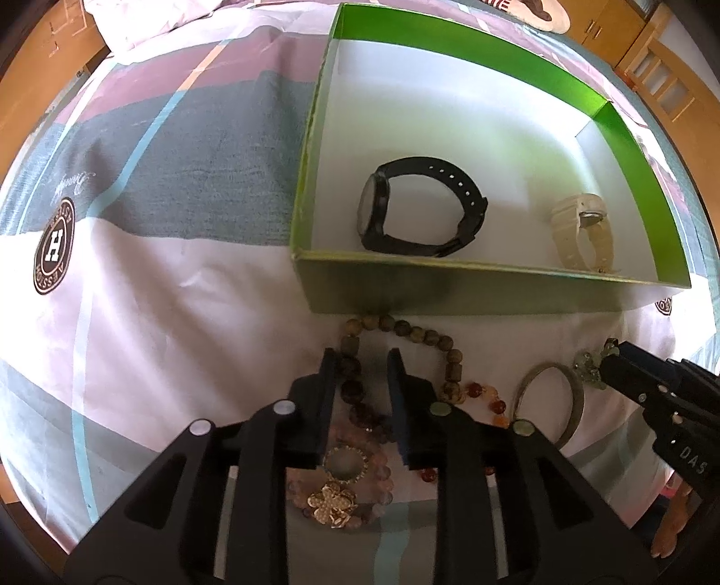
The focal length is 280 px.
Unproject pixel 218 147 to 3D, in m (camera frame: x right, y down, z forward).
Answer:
(-0.098, -0.096, 0.155)

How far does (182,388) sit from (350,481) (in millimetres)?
95

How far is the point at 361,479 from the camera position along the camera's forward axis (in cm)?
11.0

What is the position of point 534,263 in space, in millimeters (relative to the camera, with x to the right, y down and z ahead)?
(115, -15, 155)

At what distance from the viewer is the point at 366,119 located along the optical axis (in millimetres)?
173

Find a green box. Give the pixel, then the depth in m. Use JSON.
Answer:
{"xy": [450, 288], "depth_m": 0.088}

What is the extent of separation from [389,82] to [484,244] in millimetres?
161

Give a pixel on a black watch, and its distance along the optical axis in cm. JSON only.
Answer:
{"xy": [423, 207], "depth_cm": 15.6}

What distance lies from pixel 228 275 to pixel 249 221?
0.106ft

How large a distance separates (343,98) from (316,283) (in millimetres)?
170

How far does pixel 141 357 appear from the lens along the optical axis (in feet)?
0.36

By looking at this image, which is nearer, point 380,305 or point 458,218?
point 380,305

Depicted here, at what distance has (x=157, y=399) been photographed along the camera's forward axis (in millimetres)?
107

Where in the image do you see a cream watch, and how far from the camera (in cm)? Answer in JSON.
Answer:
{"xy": [585, 234], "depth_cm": 16.5}

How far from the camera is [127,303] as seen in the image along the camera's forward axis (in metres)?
0.11

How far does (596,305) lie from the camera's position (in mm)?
125

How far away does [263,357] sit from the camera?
0.12 metres

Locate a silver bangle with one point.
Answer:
[551,405]

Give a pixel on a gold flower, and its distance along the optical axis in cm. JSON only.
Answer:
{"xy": [333, 497], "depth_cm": 10.0}

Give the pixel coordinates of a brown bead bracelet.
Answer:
(418, 333)

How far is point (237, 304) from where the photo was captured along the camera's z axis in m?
0.13

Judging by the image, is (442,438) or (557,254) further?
(557,254)
